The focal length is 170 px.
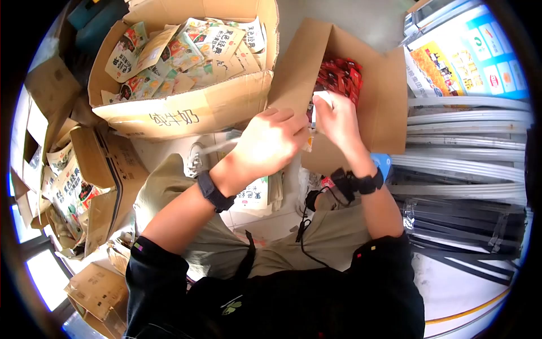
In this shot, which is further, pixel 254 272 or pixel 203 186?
pixel 254 272

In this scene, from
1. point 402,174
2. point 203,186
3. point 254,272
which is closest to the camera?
point 203,186

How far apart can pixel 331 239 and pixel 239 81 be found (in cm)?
45.2

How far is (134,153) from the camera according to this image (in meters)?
0.633

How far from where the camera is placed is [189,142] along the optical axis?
754 millimetres

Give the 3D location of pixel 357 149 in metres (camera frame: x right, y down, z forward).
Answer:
(0.139, -0.032, 0.266)

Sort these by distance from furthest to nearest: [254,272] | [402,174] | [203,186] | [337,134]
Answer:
[402,174]
[254,272]
[337,134]
[203,186]

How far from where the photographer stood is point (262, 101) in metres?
0.486

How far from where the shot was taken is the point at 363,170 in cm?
27.1

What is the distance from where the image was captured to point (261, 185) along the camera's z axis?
2.389 feet

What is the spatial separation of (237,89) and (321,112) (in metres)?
0.212

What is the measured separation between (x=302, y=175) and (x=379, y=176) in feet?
1.761

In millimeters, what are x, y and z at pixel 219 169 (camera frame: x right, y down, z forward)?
(-76, 2, 234)

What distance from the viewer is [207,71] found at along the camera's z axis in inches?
20.24

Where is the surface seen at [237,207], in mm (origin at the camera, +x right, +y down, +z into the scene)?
(-165, 177, 754)

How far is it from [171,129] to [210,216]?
380mm

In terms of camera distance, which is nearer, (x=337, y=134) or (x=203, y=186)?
(x=203, y=186)

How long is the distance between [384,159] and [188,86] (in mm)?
938

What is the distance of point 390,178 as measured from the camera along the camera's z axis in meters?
0.952

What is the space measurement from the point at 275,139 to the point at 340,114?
0.424 feet

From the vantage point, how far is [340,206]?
0.430m

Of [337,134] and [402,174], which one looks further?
[402,174]

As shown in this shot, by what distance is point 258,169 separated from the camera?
0.238 meters
